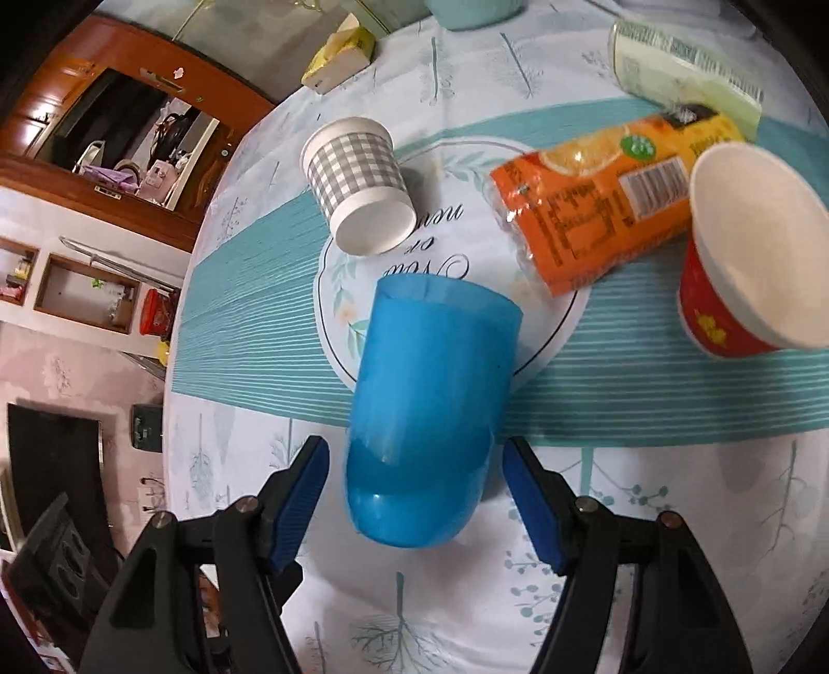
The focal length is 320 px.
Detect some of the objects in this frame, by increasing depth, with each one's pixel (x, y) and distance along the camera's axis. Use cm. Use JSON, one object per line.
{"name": "orange snack package", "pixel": [583, 207], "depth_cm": 9.1}
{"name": "blue plastic cup", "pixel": [431, 393], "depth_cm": 10.3}
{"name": "checkered paper cup", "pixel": [350, 167], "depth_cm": 16.2}

